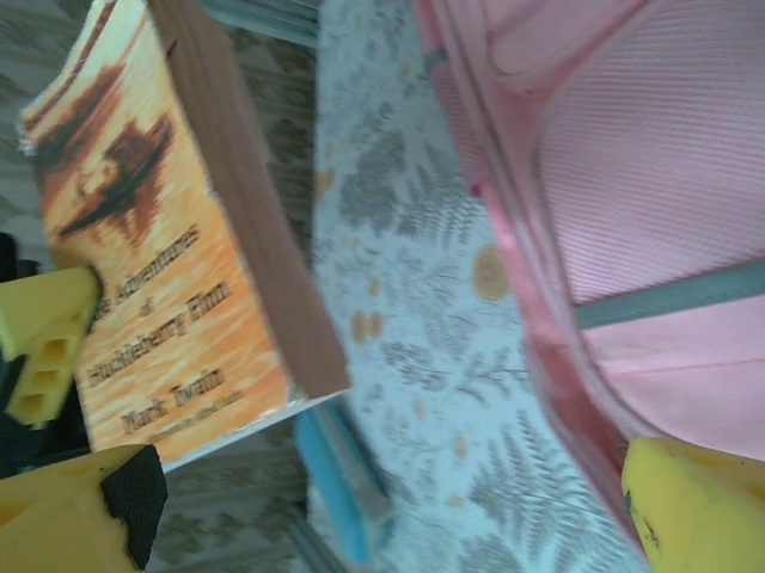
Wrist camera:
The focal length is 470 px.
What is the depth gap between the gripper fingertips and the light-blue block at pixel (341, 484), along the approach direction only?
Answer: Approx. 9.9 in
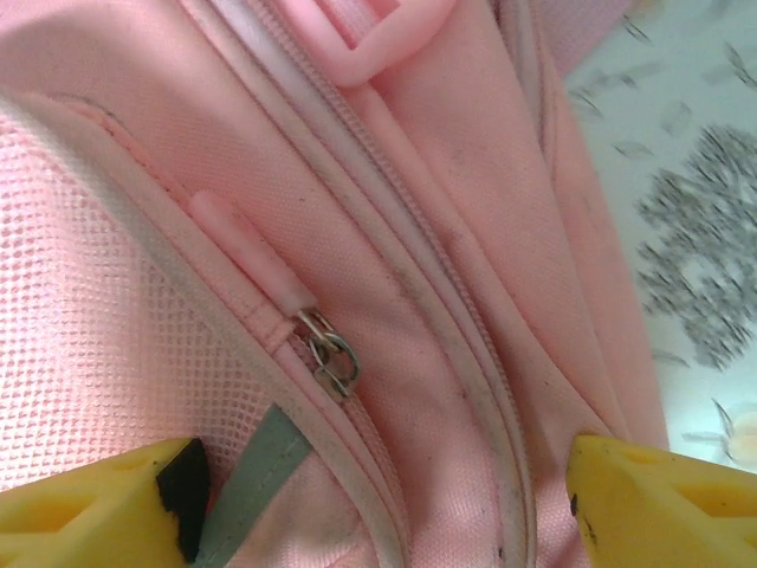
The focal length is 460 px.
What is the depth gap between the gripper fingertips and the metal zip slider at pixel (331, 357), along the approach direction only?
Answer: Approx. 0.2 in
